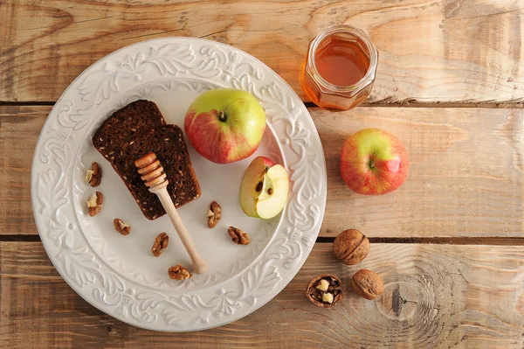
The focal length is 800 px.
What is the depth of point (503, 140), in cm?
80.7
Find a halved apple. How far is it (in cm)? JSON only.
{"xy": [264, 189], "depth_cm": 75.1}
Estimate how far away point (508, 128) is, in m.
0.807
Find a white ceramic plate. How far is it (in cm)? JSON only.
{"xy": [131, 255], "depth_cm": 78.3}
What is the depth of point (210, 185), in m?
0.786
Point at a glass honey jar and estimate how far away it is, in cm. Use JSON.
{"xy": [340, 68], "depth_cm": 77.4}
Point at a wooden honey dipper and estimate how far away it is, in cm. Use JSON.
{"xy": [161, 191], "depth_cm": 75.1}
